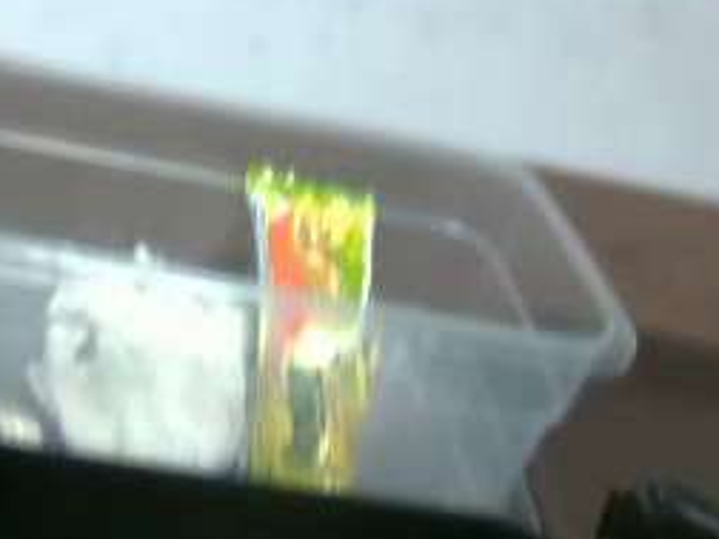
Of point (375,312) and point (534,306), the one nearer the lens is point (375,312).
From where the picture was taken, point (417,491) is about 0.325m away.
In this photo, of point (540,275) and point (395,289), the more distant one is point (395,289).
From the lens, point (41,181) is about 0.365m away.
